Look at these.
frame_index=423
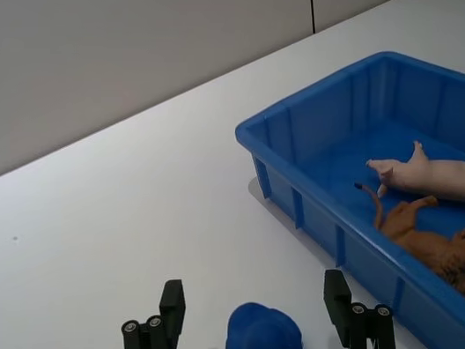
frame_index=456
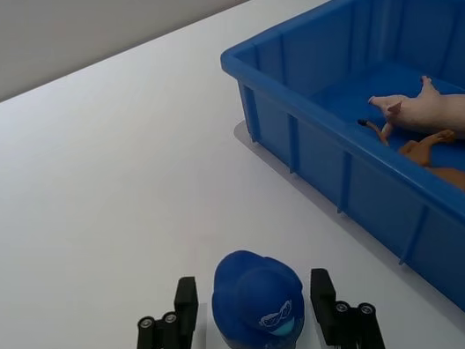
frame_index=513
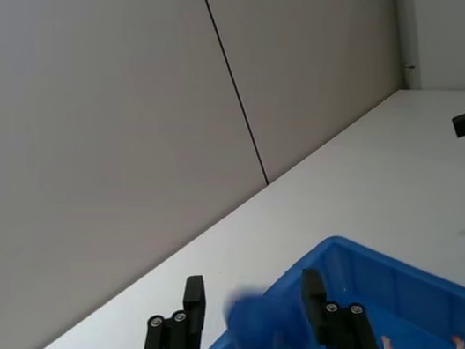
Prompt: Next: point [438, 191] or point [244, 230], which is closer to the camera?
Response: That's point [438, 191].

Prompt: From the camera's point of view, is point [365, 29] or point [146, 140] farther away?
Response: Probably point [365, 29].

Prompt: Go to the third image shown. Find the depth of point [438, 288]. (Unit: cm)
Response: Depth: 26.9 cm.

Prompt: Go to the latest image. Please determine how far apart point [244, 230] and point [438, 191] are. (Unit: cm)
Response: Approximately 26.3 cm.

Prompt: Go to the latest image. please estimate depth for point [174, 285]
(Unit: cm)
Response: Approximately 45.4 cm.

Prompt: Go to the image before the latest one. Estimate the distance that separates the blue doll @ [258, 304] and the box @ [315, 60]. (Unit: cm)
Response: That's roughly 20.7 cm.

